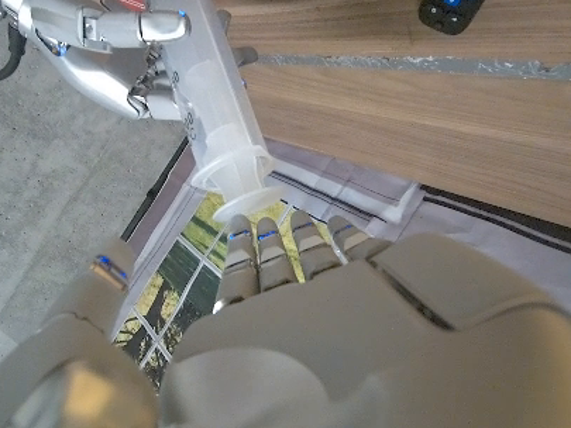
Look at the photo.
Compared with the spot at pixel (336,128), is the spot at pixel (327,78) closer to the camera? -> yes
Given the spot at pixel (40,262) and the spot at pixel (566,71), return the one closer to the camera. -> the spot at pixel (566,71)
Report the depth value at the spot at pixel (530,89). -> 297 millimeters
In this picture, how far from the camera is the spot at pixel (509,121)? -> 342 millimeters
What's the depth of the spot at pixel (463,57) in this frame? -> 305 millimeters
